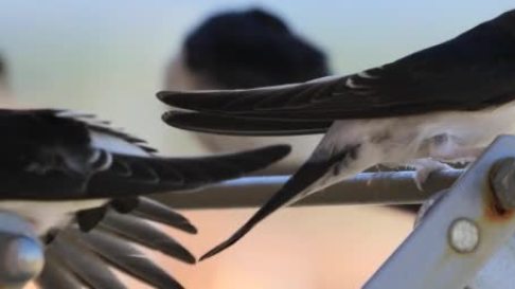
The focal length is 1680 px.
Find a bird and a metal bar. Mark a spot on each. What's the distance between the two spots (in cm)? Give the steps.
Bird: pixel (402, 103), depth: about 46.4 cm
Metal bar: pixel (327, 196), depth: about 53.0 cm
Difference across the image: about 3.7 cm
Depth difference = 53.0 - 46.4 = 6.6 cm
Straight-line distance = sqrt(difference across the image^2 + depth difference^2) = sqrt(3.7^2 + 6.6^2) = 7.6 cm
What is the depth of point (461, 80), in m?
0.473
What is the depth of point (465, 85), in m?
0.472
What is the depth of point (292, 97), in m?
0.455
